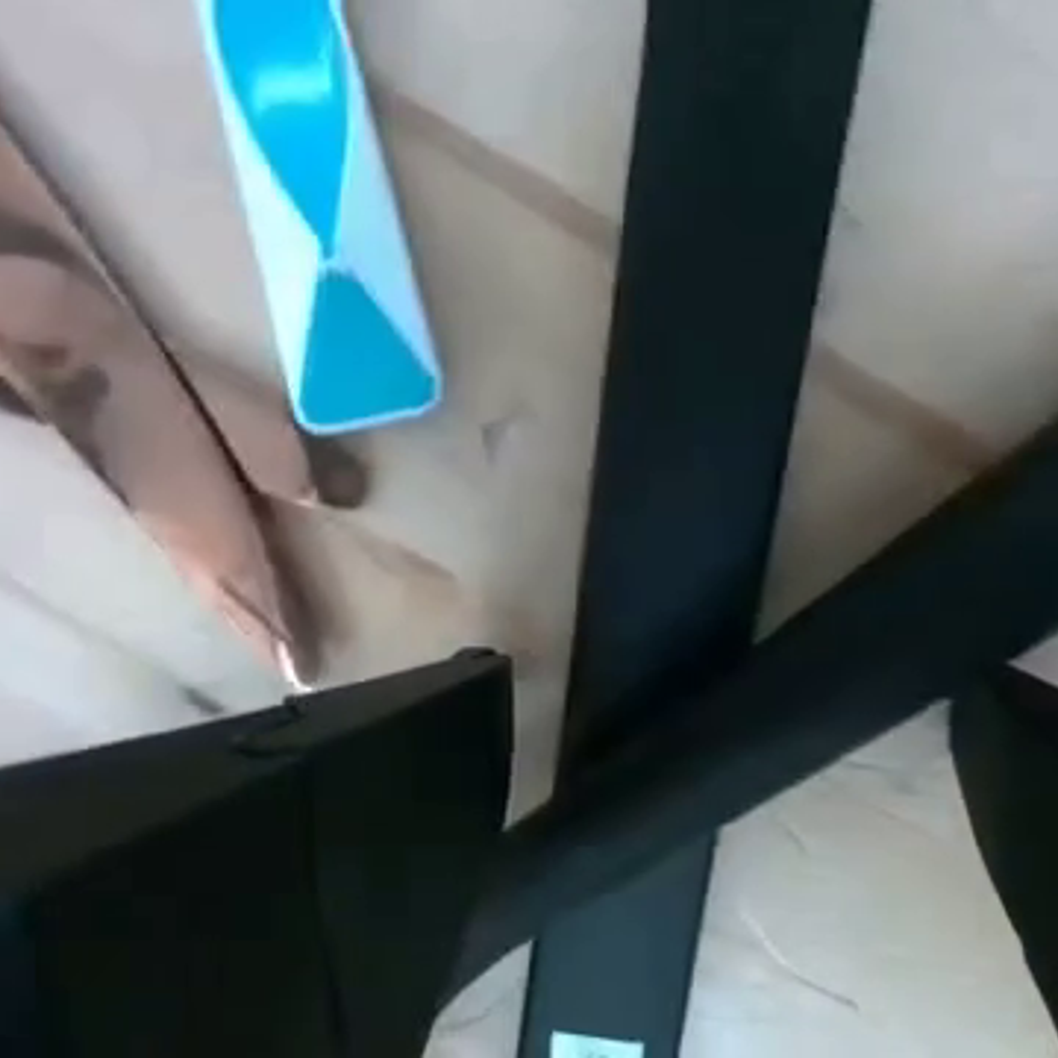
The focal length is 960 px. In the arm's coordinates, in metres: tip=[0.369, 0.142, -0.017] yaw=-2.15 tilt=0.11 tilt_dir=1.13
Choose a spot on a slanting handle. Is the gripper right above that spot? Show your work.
Slanting handle: pixel (586, 839)
Spot straight below the gripper: (745, 696)
Offset right in the picture ≈ -0.016 m
Offset up in the picture ≈ -0.010 m
Picture right, in the arm's axes = (cos(yaw), sin(yaw)) = (cos(-2.15), sin(-2.15)) = (-0.547, -0.837)
Picture up, in the arm's axes = (-sin(yaw), cos(yaw)) = (0.837, -0.547)
Move = offset right × picture right + offset up × picture up = -0.016 × (-0.547, -0.837) + (-0.010) × (0.837, -0.547) = (0.000, 0.019) m
Target = tip + move = (0.369, 0.142) + (0.000, 0.019) = (0.369, 0.161) m
Length of the move = √(0.000² + 0.019²) = 0.019 m
Lined up (within 0.02 m)? 0.019 < 0.02, so yes
